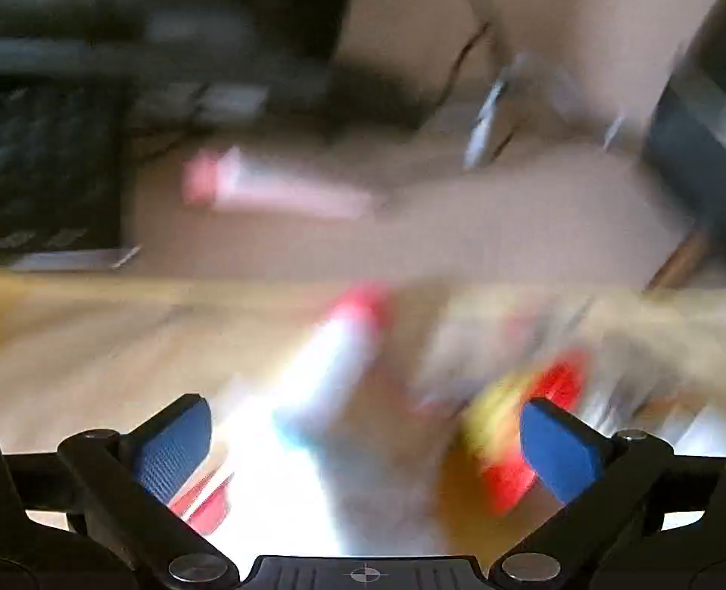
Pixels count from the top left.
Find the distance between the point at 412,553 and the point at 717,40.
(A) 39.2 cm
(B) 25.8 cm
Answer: (A)
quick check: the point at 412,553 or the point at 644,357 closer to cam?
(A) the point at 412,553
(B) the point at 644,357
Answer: (A)
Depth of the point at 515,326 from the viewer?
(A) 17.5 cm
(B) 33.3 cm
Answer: (B)
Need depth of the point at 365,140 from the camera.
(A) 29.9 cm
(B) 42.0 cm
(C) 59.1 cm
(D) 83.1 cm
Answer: (B)
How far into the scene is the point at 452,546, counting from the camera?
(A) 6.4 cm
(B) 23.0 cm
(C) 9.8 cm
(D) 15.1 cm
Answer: (B)
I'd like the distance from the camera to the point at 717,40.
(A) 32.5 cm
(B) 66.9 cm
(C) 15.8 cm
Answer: (A)
